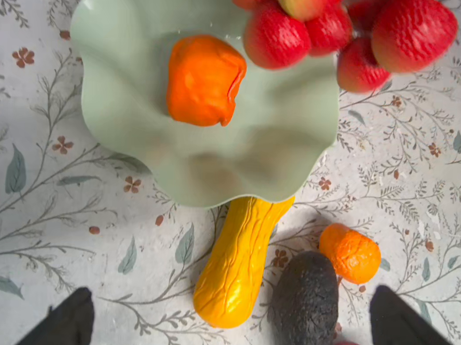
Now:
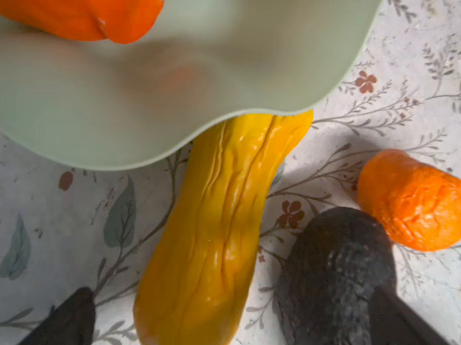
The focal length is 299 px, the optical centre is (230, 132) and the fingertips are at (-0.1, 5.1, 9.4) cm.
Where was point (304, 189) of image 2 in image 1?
[288, 243]
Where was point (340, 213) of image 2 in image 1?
[308, 252]
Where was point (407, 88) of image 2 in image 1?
[349, 190]
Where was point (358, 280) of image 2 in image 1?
[316, 285]
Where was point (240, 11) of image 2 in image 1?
[251, 147]
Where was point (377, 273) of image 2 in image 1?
[327, 283]
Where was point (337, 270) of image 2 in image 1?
[306, 279]
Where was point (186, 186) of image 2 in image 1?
[227, 227]
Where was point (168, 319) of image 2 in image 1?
[214, 302]
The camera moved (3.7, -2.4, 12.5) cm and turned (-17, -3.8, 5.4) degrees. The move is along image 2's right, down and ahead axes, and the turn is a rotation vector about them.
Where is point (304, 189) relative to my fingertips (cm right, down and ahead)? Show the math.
Match in image 1: (288, 243)
Lens distortion: small, but non-square pixels can throw off triangulation
Depth ≈ 16.9 cm
Right of the camera ≈ 4.1 cm
Down from the camera ≈ 3.0 cm
From the fingertips = (right, down, depth) − fingertips = (4.1, 3.0, 16.9) − (-0.1, 5.1, 9.4) = (4.2, -2.1, 7.5) cm
Between the fingers? no
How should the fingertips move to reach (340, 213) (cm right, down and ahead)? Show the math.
Match in image 1: (308, 252)
Lens distortion: small, but non-square pixels can throw off triangulation
Depth ≈ 13.8 cm
Right of the camera ≈ 5.1 cm
Down from the camera ≈ 3.5 cm
From the fingertips = (right, down, depth) − fingertips = (5.1, 3.5, 13.8) − (-0.1, 5.1, 9.4) = (5.2, -1.6, 4.4) cm
Between the fingers? no
